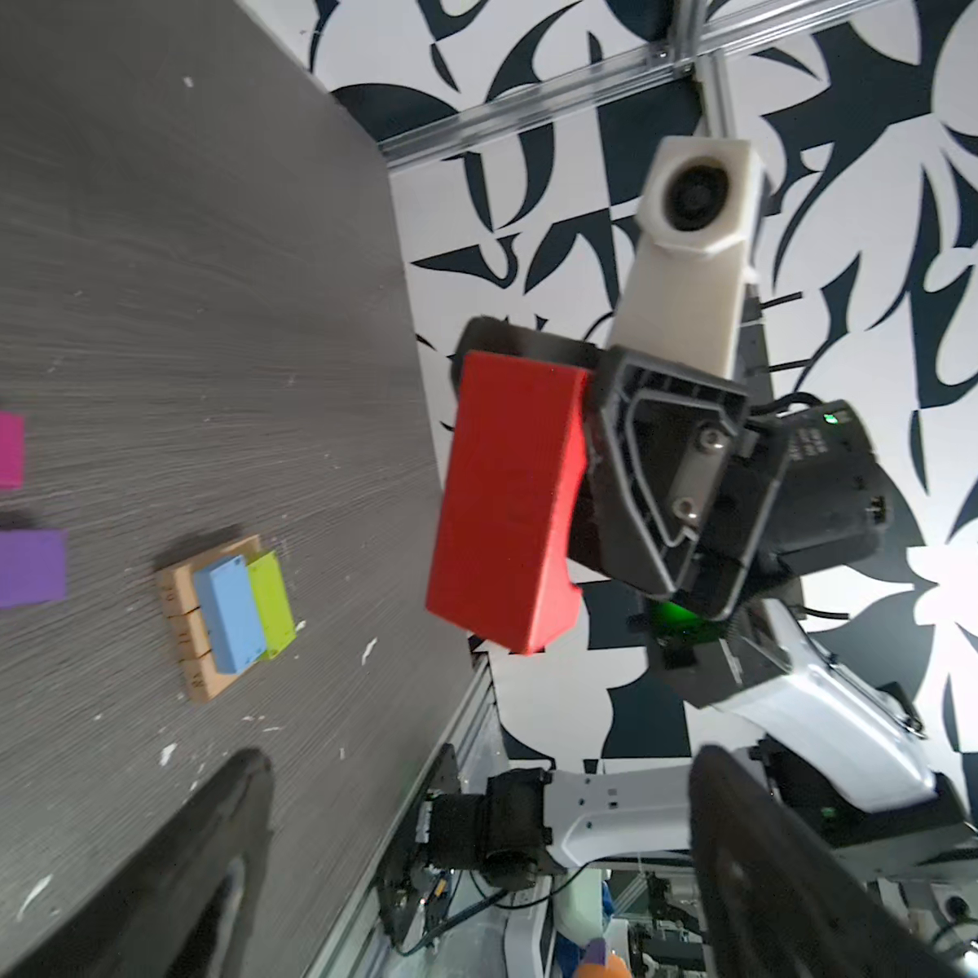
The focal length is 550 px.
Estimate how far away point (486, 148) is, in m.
0.800
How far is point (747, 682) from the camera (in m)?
0.258
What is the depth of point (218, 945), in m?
0.079
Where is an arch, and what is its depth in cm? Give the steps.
Position in the image: (506, 508)
Endpoints: (495, 643), (541, 364)
Apparent span = sqrt((541 - 495)^2 + (643 - 364)^2) = 283 px
Physical span ≈ 5.9 cm
Distance from the camera = focal length * physical span / apparent span = 550 * 5.9 / 283 = 11.5 cm
